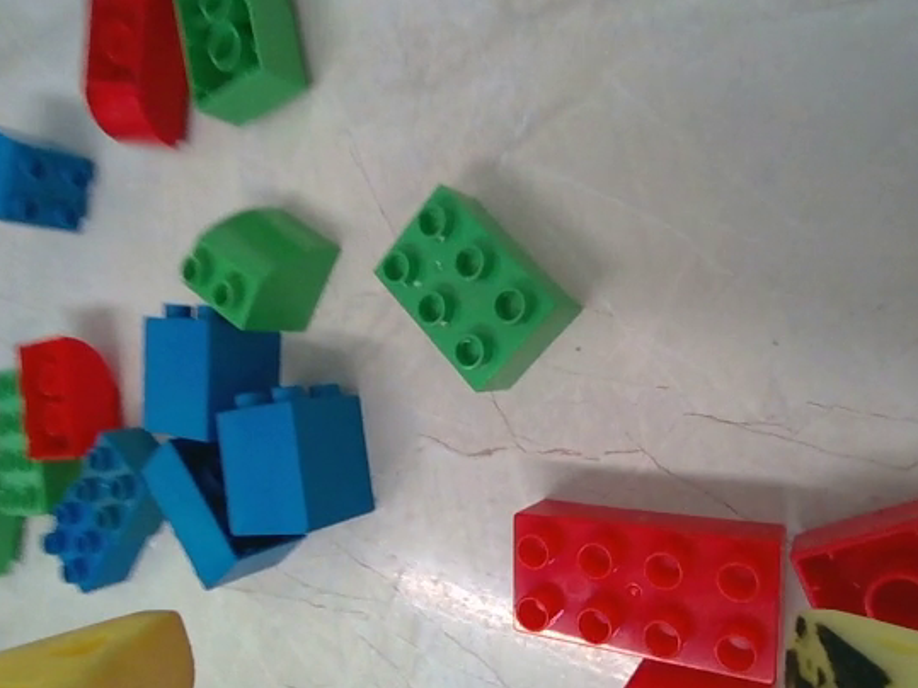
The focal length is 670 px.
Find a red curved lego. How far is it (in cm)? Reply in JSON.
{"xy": [135, 72], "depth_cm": 23.0}
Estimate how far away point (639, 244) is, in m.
0.173
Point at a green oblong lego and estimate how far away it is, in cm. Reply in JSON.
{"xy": [472, 288], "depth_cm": 17.5}
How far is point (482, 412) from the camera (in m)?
0.197
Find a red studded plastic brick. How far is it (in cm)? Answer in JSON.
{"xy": [677, 588], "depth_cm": 15.4}
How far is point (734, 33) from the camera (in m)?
0.159
